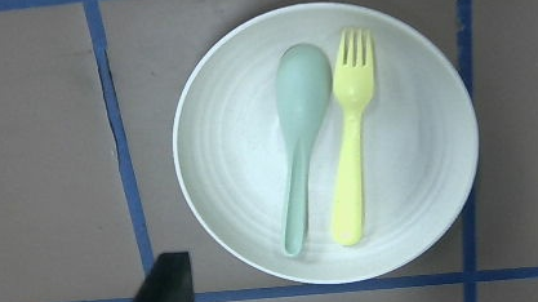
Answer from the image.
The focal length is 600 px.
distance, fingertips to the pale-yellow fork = 10 inches
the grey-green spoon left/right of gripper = left
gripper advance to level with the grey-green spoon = 10 inches
